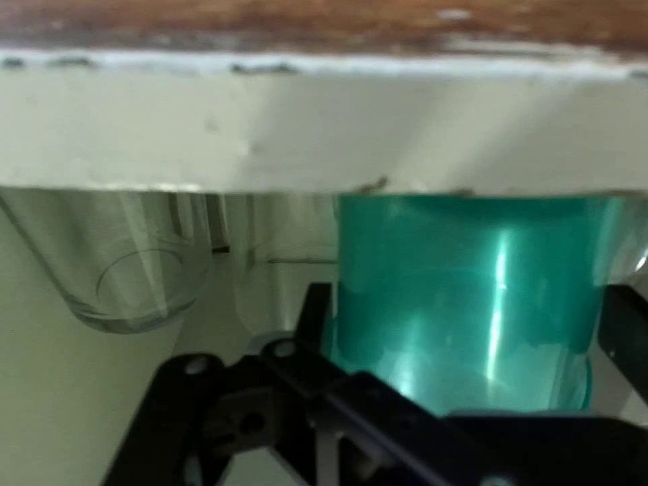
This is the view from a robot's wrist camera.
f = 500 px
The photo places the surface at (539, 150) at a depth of 71 mm.
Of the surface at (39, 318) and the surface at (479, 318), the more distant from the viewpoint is the surface at (39, 318).
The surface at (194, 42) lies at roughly 75 mm from the camera.
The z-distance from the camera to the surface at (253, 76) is 69 mm.
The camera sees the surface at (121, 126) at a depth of 75 mm.
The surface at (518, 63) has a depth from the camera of 67 mm.
